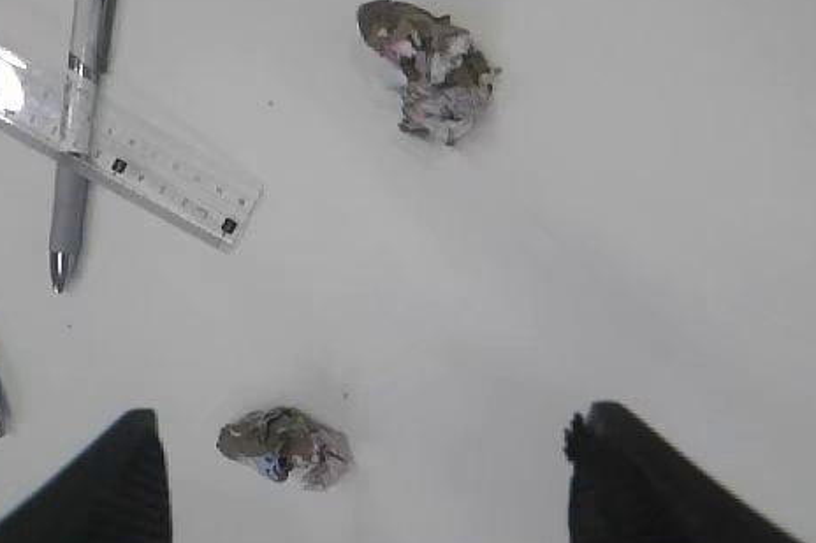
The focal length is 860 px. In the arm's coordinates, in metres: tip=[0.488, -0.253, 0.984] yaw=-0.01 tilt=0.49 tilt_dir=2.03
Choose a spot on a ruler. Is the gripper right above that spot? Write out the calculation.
Ruler: pixel (176, 178)
Going straight down, the gripper lands at: (480, 321)
Gap right in the picture: about -0.121 m
Gap up in the picture: about 0.056 m
Picture right, in the arm's axes = (cos(yaw), sin(yaw)) = (cos(-0.01), sin(-0.01)) = (1.000, -0.010)
Picture up, in the arm's axes = (-sin(yaw), cos(yaw)) = (0.010, 1.000)
Move = gap right * picture right + gap up * picture up = -0.121 * (1.000, -0.010) + 0.056 * (0.010, 1.000) = (-0.120, 0.057) m
Goal = tip + move = (0.488, -0.253) + (-0.120, 0.057) = (0.368, -0.196) m
Length of the move = sqrt((-0.120)^2 + 0.057^2) = 0.133 m
Lined up (within 0.02 m)? 0.133 >= 0.02, so no
